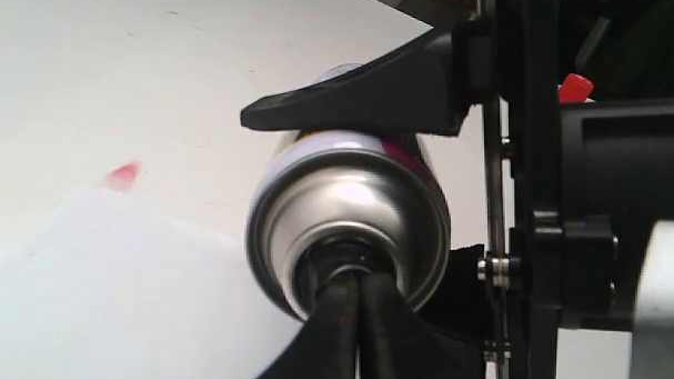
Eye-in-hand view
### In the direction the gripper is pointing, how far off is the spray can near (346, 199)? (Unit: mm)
26 mm.

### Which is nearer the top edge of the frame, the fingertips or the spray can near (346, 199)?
The spray can near (346, 199).

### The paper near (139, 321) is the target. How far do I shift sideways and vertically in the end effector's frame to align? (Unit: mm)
Left 107 mm, down 84 mm.

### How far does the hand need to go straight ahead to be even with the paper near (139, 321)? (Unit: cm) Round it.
13 cm.

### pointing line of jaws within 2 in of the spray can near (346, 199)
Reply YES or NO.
YES.

